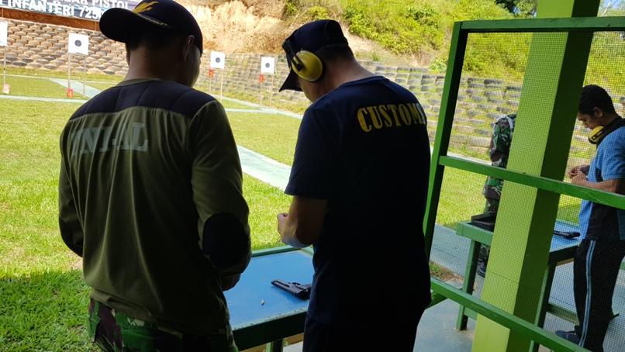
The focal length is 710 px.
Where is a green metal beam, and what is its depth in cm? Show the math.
Position in the image: (444, 132)
Edge pixels: (428, 257), (458, 22)
Size in pixels = sqrt((458 - 428)^2 + (257 - 22)^2) = 237 px
Real size: about 97.7 cm
Distance = focal length * real size / size in pixels = 710 * 97.7 / 237 = 292.7 cm
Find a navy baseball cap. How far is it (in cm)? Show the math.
Position in the image: (310, 44)
Edge pixels: (278, 91), (333, 20)
Size in pixels = sqrt((333 - 278)^2 + (91 - 20)^2) = 90 px
Real size: about 28.0 cm
Distance = focal length * real size / size in pixels = 710 * 28.0 / 90 = 220.9 cm
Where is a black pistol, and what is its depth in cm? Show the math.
Position in the image: (294, 288)
Edge pixels: (271, 281), (309, 293)
Size in pixels = sqrt((309 - 271)^2 + (293 - 281)^2) = 40 px
Real size: about 15.7 cm
Distance = focal length * real size / size in pixels = 710 * 15.7 / 40 = 278.7 cm
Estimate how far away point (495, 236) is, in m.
3.221
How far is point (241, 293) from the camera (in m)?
2.806
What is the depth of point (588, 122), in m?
2.592
